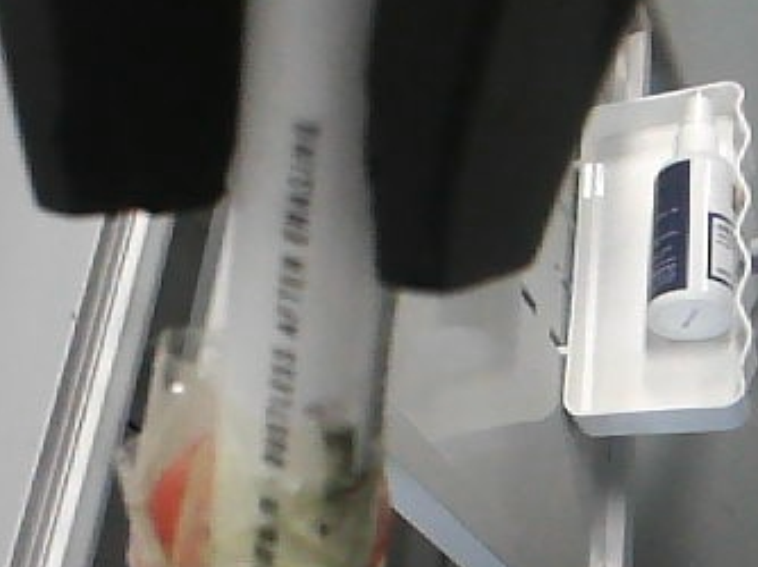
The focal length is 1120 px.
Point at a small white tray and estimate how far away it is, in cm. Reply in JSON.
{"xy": [659, 370], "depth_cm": 55.3}
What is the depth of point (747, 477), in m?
1.001
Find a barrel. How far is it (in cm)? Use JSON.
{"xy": [284, 391], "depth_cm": 8.7}
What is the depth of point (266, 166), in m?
0.079
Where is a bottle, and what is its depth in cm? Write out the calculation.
Location: (693, 234)
Edge pixels: (655, 214), (734, 219)
Apparent span = √((734 − 655)² + (219 − 214)²) = 79 px
Actual span ≈ 3.8 cm
Depth = focal length × actual span / apparent span = 1120 × 3.8 / 79 = 53.9 cm
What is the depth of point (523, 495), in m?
0.490
